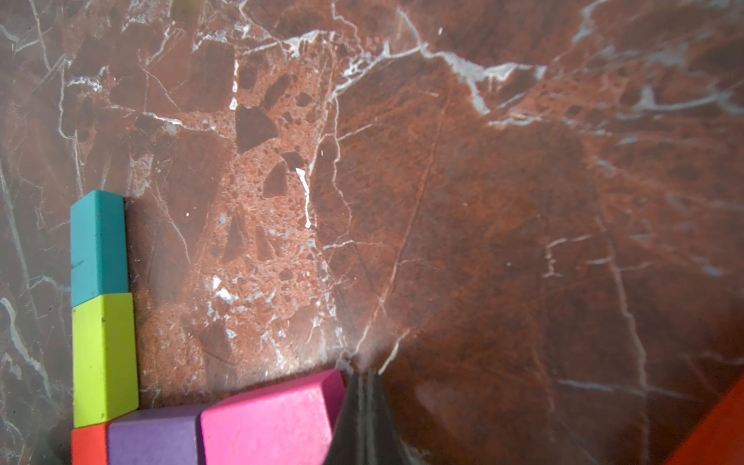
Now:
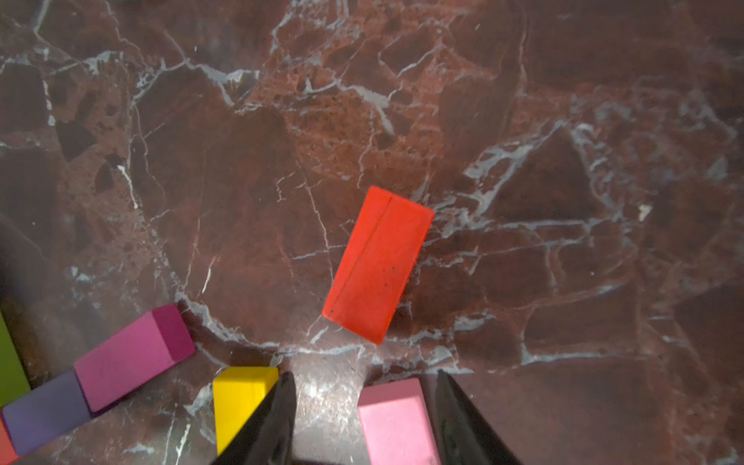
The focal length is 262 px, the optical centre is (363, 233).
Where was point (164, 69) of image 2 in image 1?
[386, 55]
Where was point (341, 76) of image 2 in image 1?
[733, 88]
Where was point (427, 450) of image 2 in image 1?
out of view
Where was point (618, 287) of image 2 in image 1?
out of view
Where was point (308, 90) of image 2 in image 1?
[646, 104]
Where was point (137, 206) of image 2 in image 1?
[310, 225]
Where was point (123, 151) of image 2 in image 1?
[307, 152]
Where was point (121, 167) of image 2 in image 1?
[300, 172]
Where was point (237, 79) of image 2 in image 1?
[502, 77]
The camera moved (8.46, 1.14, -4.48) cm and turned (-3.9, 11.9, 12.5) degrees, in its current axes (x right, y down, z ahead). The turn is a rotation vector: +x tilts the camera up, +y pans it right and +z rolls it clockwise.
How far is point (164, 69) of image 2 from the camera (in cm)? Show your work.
In image 1: (386, 55)
Lens distortion: small, but non-square pixels can throw off triangulation
Depth by eye ≈ 14.9 cm
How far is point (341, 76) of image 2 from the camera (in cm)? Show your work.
In image 1: (733, 88)
Lens distortion: small, but non-square pixels can throw off triangulation
Depth by eye ≈ 13.1 cm
